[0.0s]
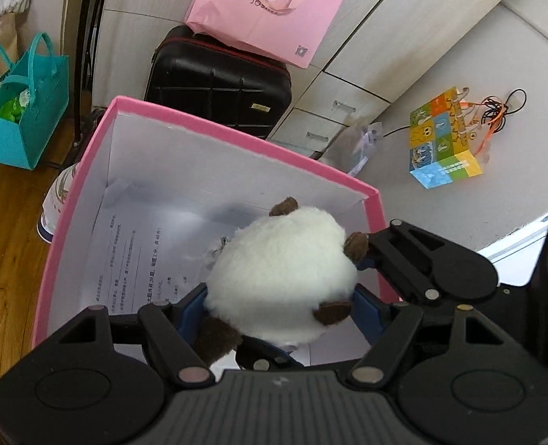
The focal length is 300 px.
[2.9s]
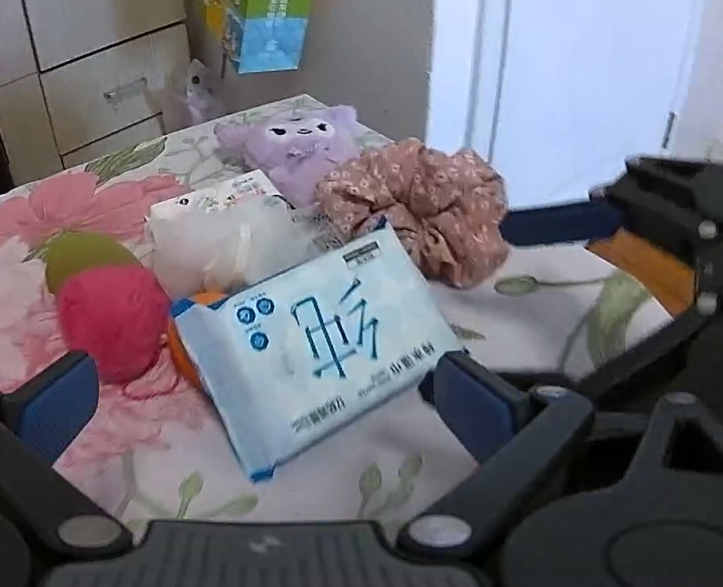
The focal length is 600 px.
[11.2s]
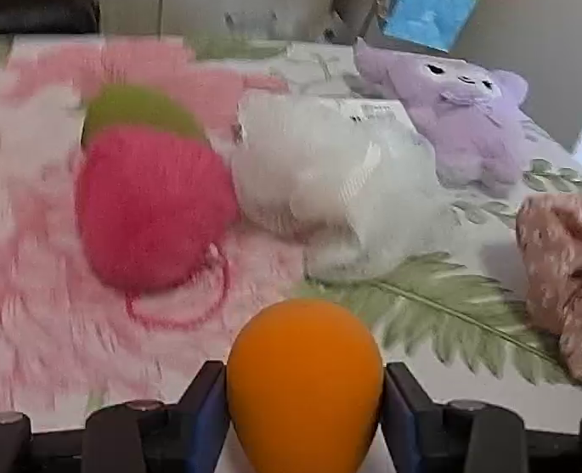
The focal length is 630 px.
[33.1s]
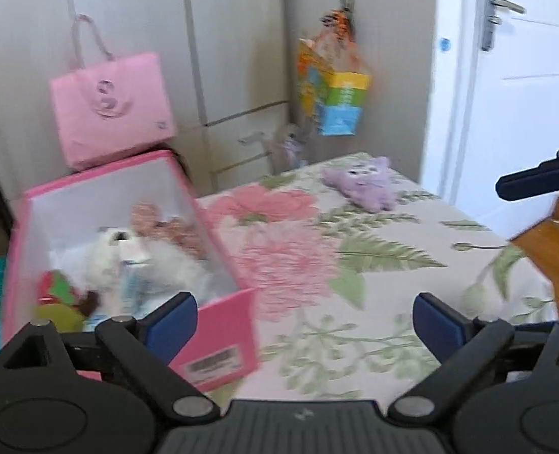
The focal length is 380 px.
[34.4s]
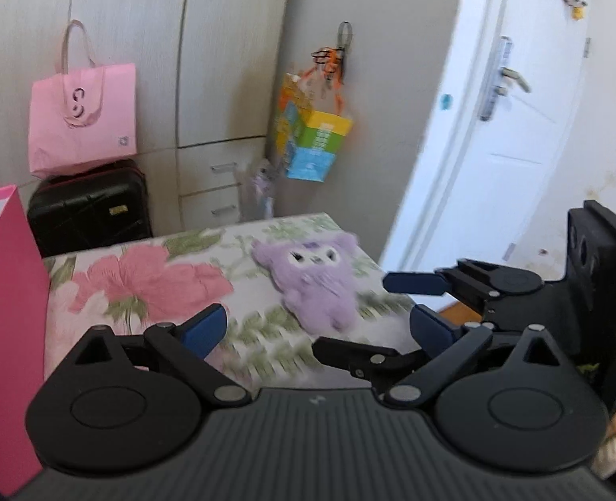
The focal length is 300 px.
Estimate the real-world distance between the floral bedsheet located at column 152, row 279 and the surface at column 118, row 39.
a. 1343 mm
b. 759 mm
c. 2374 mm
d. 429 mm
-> b.
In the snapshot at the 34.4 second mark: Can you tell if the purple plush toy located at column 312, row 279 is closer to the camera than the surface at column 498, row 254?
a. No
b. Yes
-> b.
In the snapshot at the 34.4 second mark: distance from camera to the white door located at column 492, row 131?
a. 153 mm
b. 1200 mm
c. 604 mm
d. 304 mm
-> c.
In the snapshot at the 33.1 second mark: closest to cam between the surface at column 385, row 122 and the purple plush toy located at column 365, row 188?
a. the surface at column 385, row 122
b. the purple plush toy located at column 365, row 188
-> b.
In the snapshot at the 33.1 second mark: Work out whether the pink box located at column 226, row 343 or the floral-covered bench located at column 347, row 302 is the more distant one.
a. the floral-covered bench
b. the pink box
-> a.
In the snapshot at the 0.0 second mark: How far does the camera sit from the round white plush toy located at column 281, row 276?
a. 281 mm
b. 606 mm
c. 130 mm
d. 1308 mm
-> c.
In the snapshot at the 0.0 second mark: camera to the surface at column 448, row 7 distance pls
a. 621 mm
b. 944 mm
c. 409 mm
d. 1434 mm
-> a.
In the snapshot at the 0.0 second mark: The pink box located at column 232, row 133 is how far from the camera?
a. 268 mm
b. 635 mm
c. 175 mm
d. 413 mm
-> c.
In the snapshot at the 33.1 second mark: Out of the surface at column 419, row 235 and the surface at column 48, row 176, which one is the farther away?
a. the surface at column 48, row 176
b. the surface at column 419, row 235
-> a.
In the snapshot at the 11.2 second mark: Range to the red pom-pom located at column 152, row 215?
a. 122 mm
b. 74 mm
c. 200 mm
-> c.
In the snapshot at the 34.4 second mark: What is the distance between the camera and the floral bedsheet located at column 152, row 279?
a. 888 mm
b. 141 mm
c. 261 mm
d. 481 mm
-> c.
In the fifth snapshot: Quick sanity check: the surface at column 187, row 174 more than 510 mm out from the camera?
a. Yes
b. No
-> a.
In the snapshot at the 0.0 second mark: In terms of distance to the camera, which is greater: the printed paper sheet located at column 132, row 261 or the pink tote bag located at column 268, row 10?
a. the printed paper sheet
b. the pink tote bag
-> b.
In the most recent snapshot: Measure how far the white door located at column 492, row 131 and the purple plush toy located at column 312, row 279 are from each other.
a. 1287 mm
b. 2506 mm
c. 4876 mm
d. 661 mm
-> d.
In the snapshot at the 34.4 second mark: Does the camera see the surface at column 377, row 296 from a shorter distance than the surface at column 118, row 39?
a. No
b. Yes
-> b.
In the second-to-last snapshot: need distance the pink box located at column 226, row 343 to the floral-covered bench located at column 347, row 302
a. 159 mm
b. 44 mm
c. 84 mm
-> a.
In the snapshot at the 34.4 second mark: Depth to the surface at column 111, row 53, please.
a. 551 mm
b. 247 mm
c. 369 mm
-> a.
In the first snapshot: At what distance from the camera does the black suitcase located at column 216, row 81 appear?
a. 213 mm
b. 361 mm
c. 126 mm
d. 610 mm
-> d.
